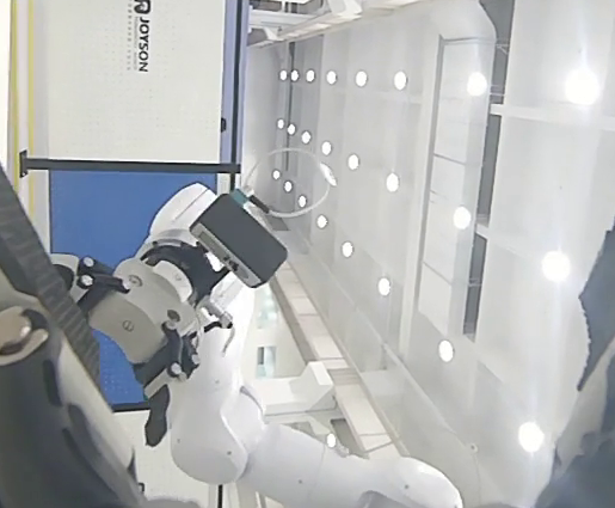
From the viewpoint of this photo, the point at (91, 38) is 2.95 m away.
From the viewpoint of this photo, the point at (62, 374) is 0.08 m away.
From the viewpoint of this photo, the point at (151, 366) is 0.43 m away.
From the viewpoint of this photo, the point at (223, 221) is 0.41 m away.
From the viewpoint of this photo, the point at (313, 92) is 7.28 m away.
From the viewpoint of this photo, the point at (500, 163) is 5.65 m away.
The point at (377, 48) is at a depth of 6.81 m.
